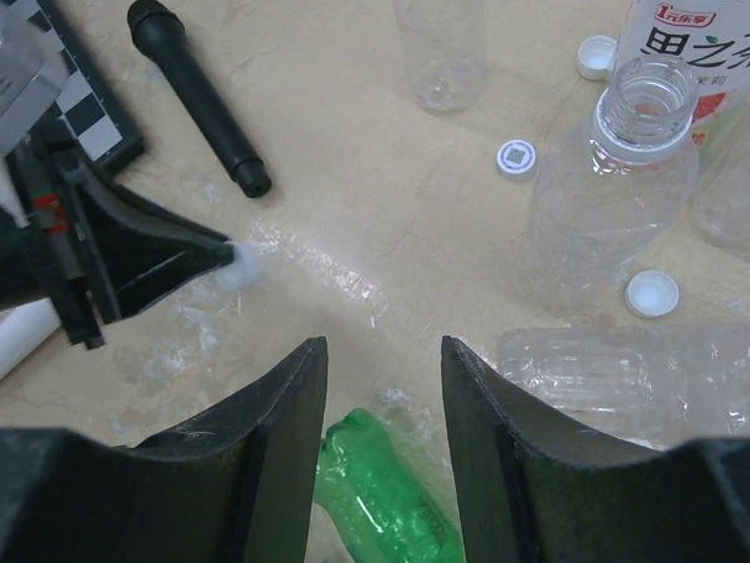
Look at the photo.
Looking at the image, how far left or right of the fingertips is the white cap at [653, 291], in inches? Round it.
Close to 7 in right.

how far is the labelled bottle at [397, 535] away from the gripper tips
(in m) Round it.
Estimated at 0.19 m.

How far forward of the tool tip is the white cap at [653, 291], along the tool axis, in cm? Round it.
Roughly 12 cm.

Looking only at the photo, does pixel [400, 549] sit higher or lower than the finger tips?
Pixel [400, 549] is lower in the photo.

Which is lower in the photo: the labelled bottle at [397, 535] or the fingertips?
In the photo, the labelled bottle at [397, 535] appears lower than the fingertips.

